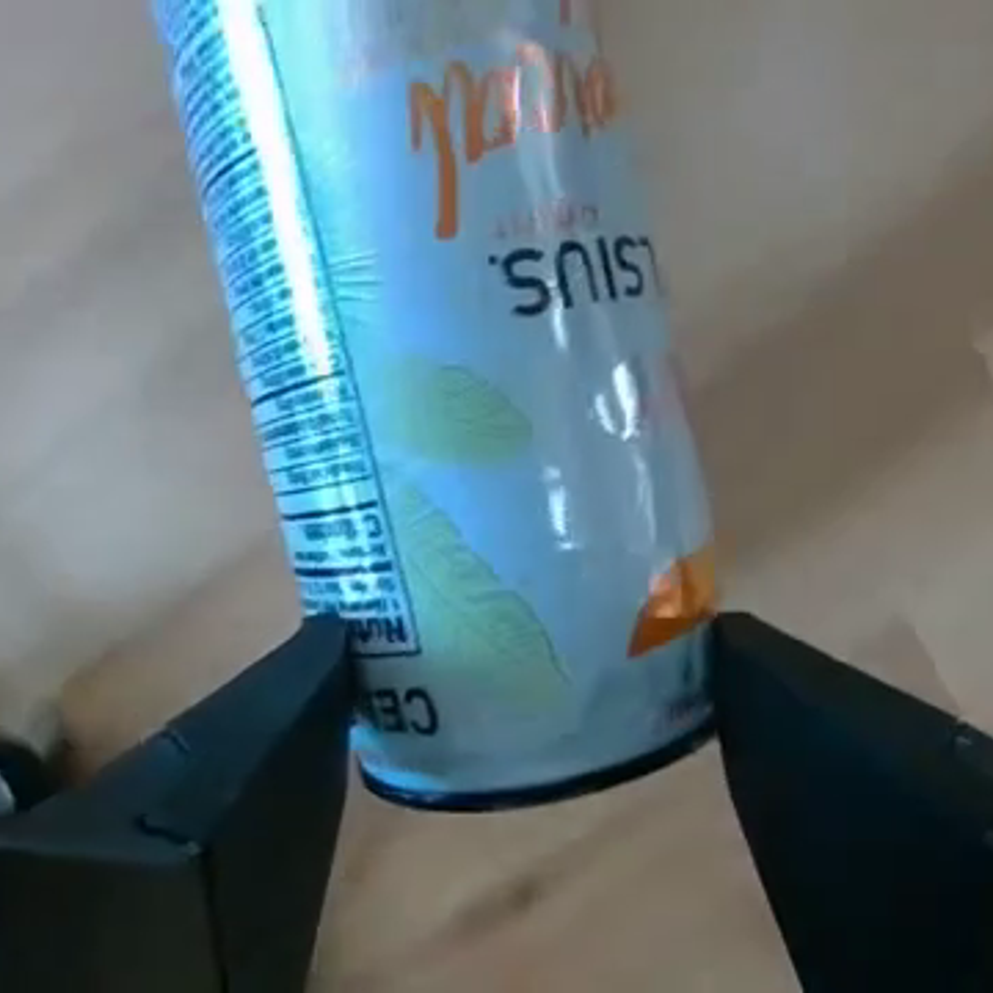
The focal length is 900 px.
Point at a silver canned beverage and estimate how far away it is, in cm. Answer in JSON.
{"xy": [423, 197], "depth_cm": 9.3}
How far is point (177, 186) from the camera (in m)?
0.156
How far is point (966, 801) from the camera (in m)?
0.062
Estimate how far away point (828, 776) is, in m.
0.078
